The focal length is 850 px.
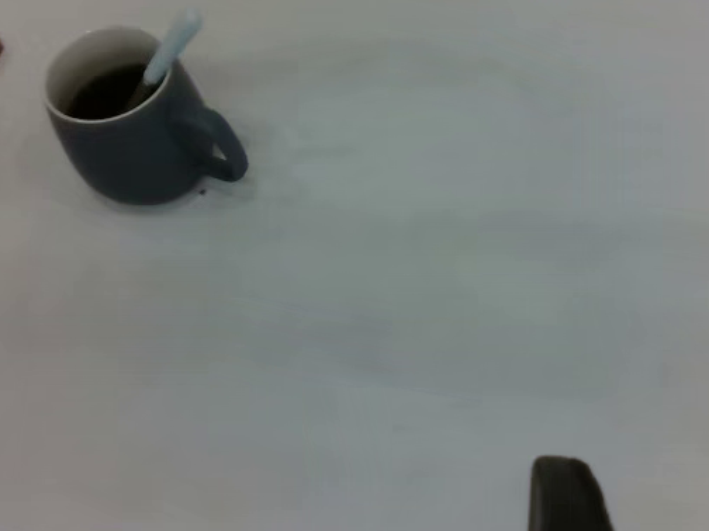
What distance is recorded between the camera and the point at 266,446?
482 mm

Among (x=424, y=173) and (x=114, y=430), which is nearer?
(x=114, y=430)

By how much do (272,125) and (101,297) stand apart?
0.161m

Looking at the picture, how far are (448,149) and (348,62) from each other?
4.07 inches

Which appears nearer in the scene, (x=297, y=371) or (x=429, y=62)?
(x=297, y=371)

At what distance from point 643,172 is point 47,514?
1.343 feet

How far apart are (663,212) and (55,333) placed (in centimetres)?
38.1

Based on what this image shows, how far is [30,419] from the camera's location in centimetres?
50.3

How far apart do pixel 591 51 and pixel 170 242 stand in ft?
1.033

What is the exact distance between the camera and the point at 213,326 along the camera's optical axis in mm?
521

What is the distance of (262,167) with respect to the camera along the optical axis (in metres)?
0.574

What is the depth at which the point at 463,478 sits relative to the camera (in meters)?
0.462

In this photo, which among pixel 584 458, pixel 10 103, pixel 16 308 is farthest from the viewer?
pixel 10 103

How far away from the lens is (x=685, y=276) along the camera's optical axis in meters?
0.508

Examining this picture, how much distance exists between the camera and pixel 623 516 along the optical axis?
0.444 metres

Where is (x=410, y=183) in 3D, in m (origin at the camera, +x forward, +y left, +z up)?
(0.557, -0.036, 0.054)

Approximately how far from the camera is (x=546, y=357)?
1.612 feet

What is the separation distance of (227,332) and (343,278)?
0.078 meters

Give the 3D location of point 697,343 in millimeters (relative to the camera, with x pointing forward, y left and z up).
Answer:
(487, -197, -45)

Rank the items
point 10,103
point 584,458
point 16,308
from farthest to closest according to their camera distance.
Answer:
1. point 10,103
2. point 16,308
3. point 584,458

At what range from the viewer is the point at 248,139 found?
0.586m

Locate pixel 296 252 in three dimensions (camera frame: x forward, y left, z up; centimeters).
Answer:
(54.1, 3.7, 0.8)

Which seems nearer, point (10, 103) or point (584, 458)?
point (584, 458)
